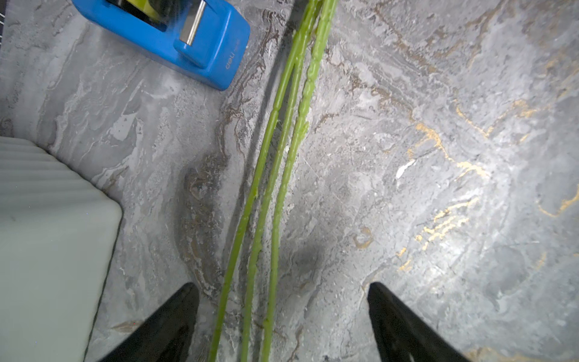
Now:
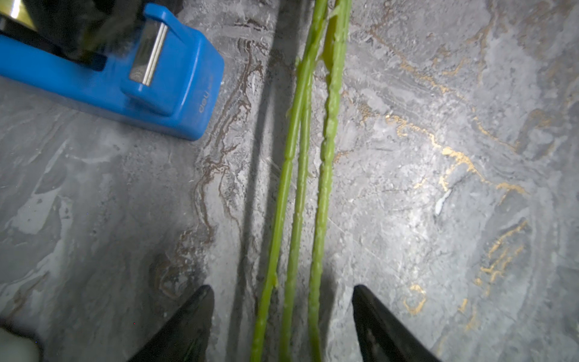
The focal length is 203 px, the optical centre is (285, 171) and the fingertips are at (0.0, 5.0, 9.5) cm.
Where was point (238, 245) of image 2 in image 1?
[242, 172]
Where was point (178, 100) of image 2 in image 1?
[210, 58]
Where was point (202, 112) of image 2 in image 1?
[228, 68]
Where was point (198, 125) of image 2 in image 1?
[225, 78]
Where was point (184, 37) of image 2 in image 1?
[217, 9]
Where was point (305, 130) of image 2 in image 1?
[293, 89]
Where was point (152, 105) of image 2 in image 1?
[192, 59]
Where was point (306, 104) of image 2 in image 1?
[297, 68]
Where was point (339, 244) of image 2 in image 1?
[313, 186]
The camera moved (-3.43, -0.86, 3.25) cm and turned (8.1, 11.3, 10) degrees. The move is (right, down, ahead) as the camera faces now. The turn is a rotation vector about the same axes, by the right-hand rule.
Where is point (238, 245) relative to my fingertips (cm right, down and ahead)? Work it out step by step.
Match in image 1: (242, 172)
Lens distortion: small
Corrected for the turn = (242, 172) rotated by (-8.1, -11.3, -10) degrees = (200, 214)
Shift in x = 200 − 238 = -38 px
Pixels from centre = 200 − 285 = -85 px
Depth = (focal length × move right − pixels from centre × move ahead) ÷ shift = (203 × (-3.43) − (-85) × 3.25) ÷ (-38) = (-696.29 − (-276.25)) ÷ (-38) = -420.04 ÷ (-38) = 11.1 cm
Right of the camera ≈ -2.5 cm
Down from the camera ≈ 3.8 cm
Offset = (right, down, depth) − fingertips = (-2.5, 3.8, 11.1) − (0.0, 5.0, 9.5) = (-2.5, -1.2, 1.6) cm
Is that point where the fingertips would close? no
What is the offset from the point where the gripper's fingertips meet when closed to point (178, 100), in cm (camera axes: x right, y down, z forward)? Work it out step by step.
Match in image 1: (210, 58)
Lens distortion: small
Corrected for the turn = (210, 58) rotated by (-8.1, -11.3, -10) degrees = (150, 102)
Shift in x = 150 − 178 = -28 px
Pixels from centre = 150 − 285 = -135 px
Depth = (focal length × move right − pixels from centre × move ahead) ÷ shift = (203 × (-3.43) − (-135) × 3.25) ÷ (-28) = (-696.29 − (-438.75)) ÷ (-28) = -257.54 ÷ (-28) = 9.2 cm
Right of the camera ≈ -4.8 cm
Down from the camera ≈ -3.0 cm
Offset = (right, down, depth) − fingertips = (-4.8, -3.0, 9.2) − (0.0, 5.0, 9.5) = (-4.8, -8.0, -0.3) cm
Is that point where the fingertips would close? no
